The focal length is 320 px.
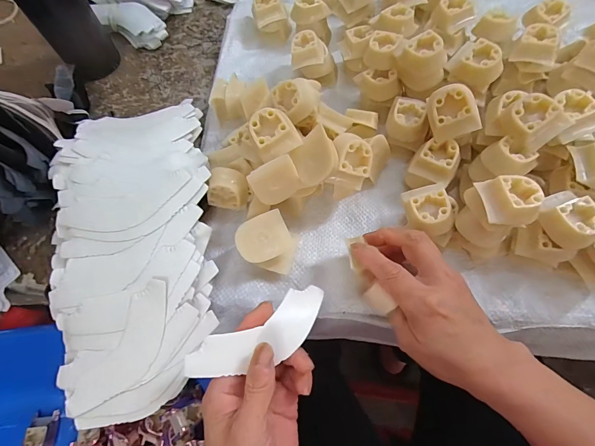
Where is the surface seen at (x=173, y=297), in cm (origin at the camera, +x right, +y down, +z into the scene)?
(-10.1, 6.1, 26.4)

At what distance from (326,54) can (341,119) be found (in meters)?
0.10

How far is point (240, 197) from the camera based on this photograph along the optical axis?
0.30 meters

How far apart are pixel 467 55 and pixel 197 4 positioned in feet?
1.26

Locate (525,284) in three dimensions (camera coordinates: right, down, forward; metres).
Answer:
(0.205, 0.055, 0.288)

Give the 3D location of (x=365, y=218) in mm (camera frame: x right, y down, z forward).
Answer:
(68, -4, 322)

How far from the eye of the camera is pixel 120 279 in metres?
0.27

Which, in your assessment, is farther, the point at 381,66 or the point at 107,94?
the point at 107,94

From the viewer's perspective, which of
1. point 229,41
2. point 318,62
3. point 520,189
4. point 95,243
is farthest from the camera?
point 229,41

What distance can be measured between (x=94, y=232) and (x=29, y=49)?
371 mm

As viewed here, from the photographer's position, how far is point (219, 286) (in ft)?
0.97

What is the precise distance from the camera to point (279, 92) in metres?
0.30

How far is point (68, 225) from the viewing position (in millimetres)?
287

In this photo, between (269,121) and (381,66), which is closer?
(269,121)

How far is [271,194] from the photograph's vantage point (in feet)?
0.92

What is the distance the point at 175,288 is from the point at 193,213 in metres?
0.07

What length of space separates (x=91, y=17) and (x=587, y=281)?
1.918 feet

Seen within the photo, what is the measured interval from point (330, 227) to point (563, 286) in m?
0.21

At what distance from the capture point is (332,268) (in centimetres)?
30.4

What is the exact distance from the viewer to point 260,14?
0.40 metres

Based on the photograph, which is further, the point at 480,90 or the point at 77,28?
the point at 77,28

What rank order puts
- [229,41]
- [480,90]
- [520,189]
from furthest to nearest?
1. [229,41]
2. [480,90]
3. [520,189]

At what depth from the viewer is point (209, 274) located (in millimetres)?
283
